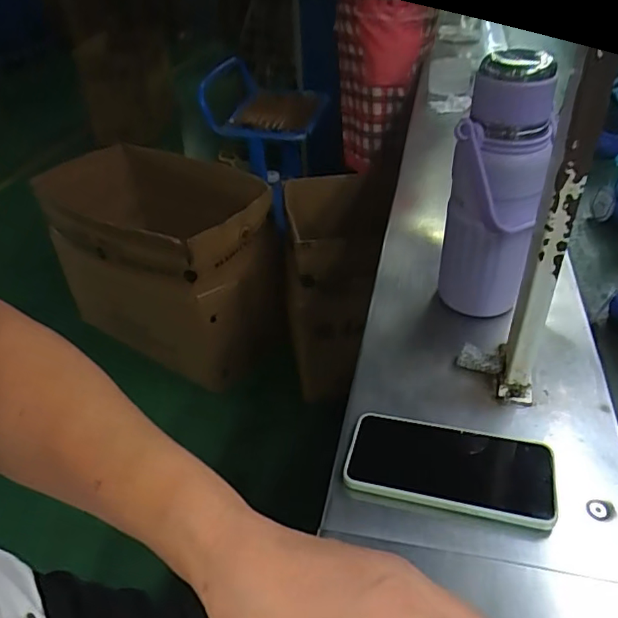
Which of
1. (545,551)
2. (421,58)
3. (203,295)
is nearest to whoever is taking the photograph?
(545,551)

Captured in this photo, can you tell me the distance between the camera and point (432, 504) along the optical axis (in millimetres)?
415

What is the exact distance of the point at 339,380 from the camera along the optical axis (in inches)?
52.99

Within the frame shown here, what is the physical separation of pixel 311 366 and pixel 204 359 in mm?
290

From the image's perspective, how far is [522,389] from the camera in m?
0.507

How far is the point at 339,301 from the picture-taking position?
1237mm

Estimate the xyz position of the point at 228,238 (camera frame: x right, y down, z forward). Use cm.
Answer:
(-19.0, -16.6, 125.3)

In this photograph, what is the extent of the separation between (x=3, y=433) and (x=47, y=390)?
0.089ft

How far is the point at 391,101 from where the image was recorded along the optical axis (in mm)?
1498

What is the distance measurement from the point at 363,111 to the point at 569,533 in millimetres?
1388

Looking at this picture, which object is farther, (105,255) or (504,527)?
(105,255)

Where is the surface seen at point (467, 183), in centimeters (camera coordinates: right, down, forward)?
(16.1, -12.8, 54.3)

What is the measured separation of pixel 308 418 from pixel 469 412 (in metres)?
0.958

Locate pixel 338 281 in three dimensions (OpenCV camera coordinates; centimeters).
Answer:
(6.7, -6.3, 119.9)

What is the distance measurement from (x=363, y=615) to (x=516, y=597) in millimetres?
217

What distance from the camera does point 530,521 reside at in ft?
1.293

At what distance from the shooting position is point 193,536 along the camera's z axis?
0.700 ft

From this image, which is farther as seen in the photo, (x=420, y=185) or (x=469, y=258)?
(x=420, y=185)

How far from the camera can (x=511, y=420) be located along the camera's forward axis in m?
0.475

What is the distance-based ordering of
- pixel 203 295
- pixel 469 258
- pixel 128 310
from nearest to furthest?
pixel 469 258 → pixel 203 295 → pixel 128 310

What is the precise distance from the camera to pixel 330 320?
128.0 cm

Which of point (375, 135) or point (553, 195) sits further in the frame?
point (375, 135)

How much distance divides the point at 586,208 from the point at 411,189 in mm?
265
